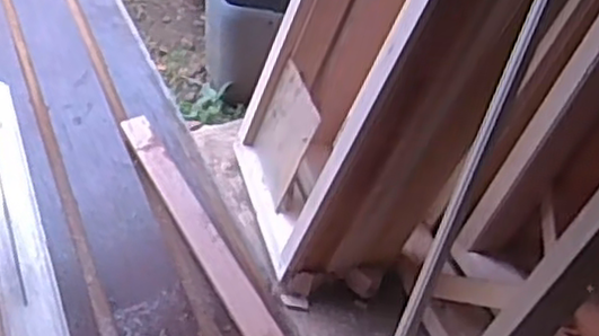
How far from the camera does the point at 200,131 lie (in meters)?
2.070

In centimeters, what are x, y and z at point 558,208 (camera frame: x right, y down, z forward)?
(48.6, 7.5, 156.0)

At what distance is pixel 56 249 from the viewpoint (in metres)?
0.690

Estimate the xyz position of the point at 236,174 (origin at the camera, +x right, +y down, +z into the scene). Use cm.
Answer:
(-15.5, 1.5, 188.2)

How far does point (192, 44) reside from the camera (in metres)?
2.445

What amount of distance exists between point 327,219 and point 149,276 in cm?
87.0

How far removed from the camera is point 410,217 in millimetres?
1566

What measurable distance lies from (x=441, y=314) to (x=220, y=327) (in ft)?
3.236

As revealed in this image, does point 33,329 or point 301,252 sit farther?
point 301,252

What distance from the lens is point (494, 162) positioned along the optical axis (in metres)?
1.598

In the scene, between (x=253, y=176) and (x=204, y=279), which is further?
(x=253, y=176)

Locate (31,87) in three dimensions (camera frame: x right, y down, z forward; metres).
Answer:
(-0.303, -0.091, 0.849)

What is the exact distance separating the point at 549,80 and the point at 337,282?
1.913 feet

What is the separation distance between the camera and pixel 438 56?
4.282 feet

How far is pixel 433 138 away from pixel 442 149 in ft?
0.096

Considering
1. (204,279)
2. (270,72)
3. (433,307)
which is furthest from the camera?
(270,72)

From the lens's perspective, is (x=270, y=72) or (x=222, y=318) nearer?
(x=222, y=318)

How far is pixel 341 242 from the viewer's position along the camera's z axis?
156.5 cm

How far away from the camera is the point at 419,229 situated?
1.601 meters

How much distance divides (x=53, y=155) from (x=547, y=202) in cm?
108.4

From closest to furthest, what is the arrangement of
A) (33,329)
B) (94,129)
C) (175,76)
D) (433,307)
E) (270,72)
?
(33,329) → (94,129) → (433,307) → (270,72) → (175,76)

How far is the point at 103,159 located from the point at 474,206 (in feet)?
3.392

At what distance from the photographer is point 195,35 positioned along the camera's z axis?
8.110 ft
